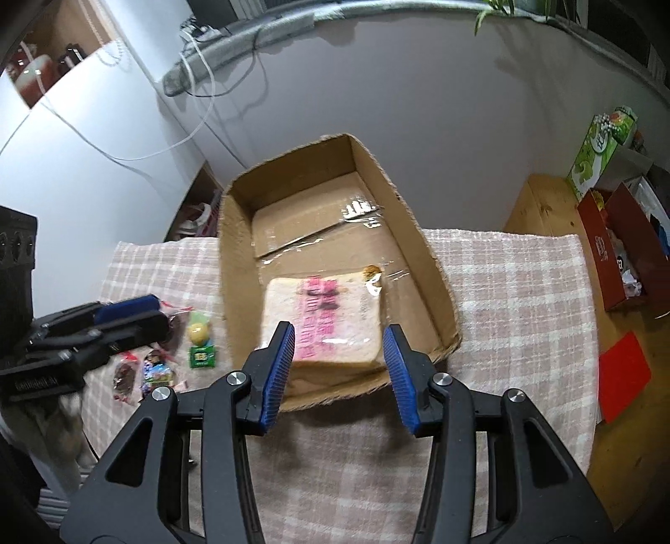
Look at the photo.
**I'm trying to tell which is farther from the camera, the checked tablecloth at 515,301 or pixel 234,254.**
pixel 234,254

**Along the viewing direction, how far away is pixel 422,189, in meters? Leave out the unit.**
0.70

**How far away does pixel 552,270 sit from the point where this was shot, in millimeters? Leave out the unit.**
206

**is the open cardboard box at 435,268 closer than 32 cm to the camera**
Yes.

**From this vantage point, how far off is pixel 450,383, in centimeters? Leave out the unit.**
7

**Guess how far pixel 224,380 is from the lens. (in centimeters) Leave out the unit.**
7

